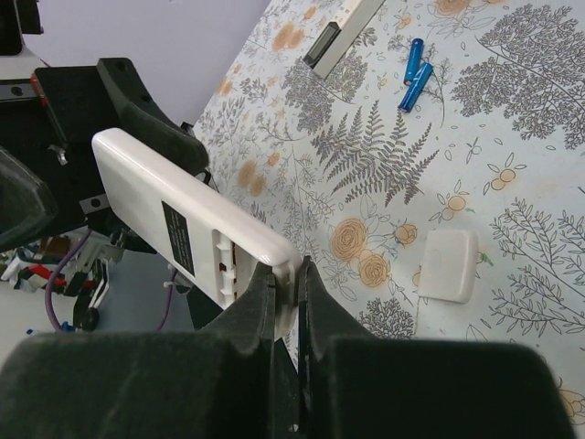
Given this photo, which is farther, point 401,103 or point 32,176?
point 401,103

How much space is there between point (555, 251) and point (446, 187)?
0.277 feet

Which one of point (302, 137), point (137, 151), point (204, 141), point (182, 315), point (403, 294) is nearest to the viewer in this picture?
point (137, 151)

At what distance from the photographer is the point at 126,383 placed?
0.032 metres

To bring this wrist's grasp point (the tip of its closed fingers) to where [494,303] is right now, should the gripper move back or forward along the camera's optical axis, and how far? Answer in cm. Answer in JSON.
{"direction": "forward", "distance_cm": 7.2}

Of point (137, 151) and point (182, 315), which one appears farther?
point (182, 315)

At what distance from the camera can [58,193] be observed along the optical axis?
0.215m

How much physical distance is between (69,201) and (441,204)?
0.252m

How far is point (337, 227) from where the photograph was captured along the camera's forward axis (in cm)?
33.5

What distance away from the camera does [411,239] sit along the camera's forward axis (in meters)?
0.276

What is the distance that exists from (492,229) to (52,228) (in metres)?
0.273

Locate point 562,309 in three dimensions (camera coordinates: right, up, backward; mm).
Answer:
(148, -47, -195)

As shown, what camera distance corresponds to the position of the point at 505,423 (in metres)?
0.030

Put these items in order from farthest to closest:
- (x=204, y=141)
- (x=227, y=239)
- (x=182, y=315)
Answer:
(x=204, y=141)
(x=182, y=315)
(x=227, y=239)

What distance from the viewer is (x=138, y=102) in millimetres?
227

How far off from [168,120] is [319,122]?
0.720 feet

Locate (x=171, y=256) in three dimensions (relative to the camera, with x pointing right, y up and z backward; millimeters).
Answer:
(-62, -17, -184)

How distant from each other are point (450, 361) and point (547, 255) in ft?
0.723

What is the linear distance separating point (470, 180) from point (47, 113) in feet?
0.943

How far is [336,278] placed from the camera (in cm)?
31.8

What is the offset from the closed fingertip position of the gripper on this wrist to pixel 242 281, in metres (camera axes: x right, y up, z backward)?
(-0.020, -0.005, -0.002)

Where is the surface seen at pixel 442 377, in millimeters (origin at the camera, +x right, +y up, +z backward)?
(13, -14, -32)

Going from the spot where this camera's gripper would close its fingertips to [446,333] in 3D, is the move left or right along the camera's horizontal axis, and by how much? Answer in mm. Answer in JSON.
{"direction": "right", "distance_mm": 103}

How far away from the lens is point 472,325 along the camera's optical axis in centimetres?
22.6

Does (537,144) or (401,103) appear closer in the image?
(537,144)

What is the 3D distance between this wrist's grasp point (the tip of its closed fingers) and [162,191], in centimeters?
6.4

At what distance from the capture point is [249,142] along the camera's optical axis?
505 mm
